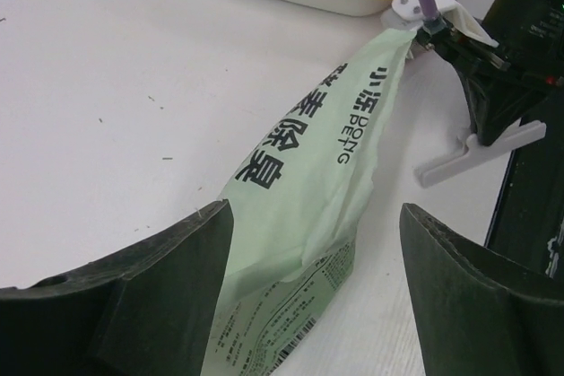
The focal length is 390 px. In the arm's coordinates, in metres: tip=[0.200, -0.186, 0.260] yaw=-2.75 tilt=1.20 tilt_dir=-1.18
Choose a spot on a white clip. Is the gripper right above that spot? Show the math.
White clip: at (448, 165)
Spot straight below the gripper: (320, 230)
Error right in the image ≈ 0.131 m
Error up in the image ≈ 0.097 m
Image right, in the arm's axes = (cos(yaw), sin(yaw)) = (cos(-2.75), sin(-2.75)) = (-0.924, -0.382)
Image up, in the arm's axes = (-sin(yaw), cos(yaw)) = (0.382, -0.924)
Move = error right · image right + error up · image up = 0.131 · (-0.924, -0.382) + 0.097 · (0.382, -0.924) = (-0.084, -0.140) m
New position = tip + move = (0.200, -0.186) + (-0.084, -0.140) = (0.116, -0.326) m
Distance to move = √((-0.084)² + (-0.140)²) = 0.163 m
Lined up (within 0.02 m)? 0.163 ≥ 0.02, so no
